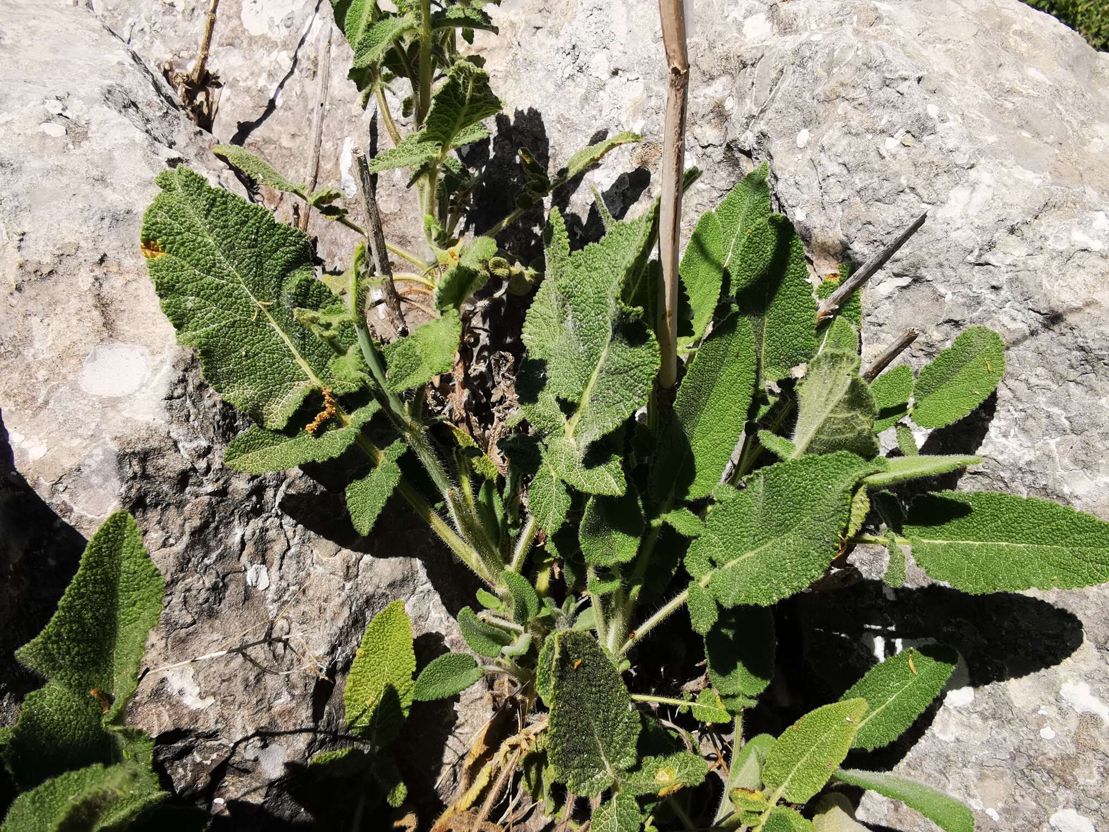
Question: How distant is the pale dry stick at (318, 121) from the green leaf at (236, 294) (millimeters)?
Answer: 187 millimeters

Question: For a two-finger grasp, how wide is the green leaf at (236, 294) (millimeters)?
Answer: 64 millimeters

